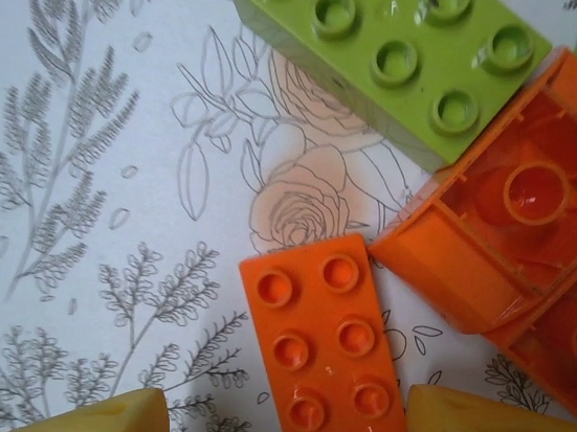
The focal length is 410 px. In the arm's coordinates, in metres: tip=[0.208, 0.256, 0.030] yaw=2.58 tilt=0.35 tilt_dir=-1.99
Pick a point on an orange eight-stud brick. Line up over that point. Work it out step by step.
Orange eight-stud brick: pixel (326, 361)
Where the gripper would land: (288, 387)
Error right in the picture: about 0.009 m
Error up in the picture: about 0.006 m
Picture right, in the arm's axes = (cos(yaw), sin(yaw)) = (cos(2.58), sin(2.58)) = (-0.846, 0.533)
Picture up, in the arm's axes = (-sin(yaw), cos(yaw)) = (-0.533, -0.846)
Move = error right * picture right + error up * picture up = 0.009 * (-0.846, 0.533) + 0.006 * (-0.533, -0.846) = (-0.011, 0.000) m
Goal = tip + move = (0.208, 0.256) + (-0.011, 0.000) = (0.197, 0.256) m
Length of the move = sqrt((-0.011)^2 + 0.000^2) = 0.011 m
Lined up already (within 0.02 m)? 0.011 < 0.02, so yes
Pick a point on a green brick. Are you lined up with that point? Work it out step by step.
Green brick: pixel (404, 63)
Where the gripper would land: (288, 387)
Error right in the picture: about 0.026 m
Error up in the picture: about 0.074 m
Picture right, in the arm's axes = (cos(yaw), sin(yaw)) = (cos(2.58), sin(2.58)) = (-0.846, 0.533)
Picture up, in the arm's axes = (-sin(yaw), cos(yaw)) = (-0.533, -0.846)
Move = error right * picture right + error up * picture up = 0.026 * (-0.846, 0.533) + 0.074 * (-0.533, -0.846) = (-0.061, -0.049) m
Goal = tip + move = (0.208, 0.256) + (-0.061, -0.049) = (0.147, 0.207) m
Length of the move = sqrt((-0.061)^2 + (-0.049)^2) = 0.078 m
Lined up (within 0.02 m)? 0.078 >= 0.02, so no
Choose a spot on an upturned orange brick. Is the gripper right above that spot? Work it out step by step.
Upturned orange brick: pixel (514, 246)
Where the gripper would land: (288, 387)
Error right in the picture: about 0.049 m
Error up in the picture: about 0.035 m
Picture right, in the arm's axes = (cos(yaw), sin(yaw)) = (cos(2.58), sin(2.58)) = (-0.846, 0.533)
Picture up, in the arm's axes = (-sin(yaw), cos(yaw)) = (-0.533, -0.846)
Move = error right * picture right + error up * picture up = 0.049 * (-0.846, 0.533) + 0.035 * (-0.533, -0.846) = (-0.060, -0.003) m
Goal = tip + move = (0.208, 0.256) + (-0.060, -0.003) = (0.148, 0.253) m
Length of the move = sqrt((-0.060)^2 + (-0.003)^2) = 0.060 m
Lined up (within 0.02 m)? 0.060 >= 0.02, so no
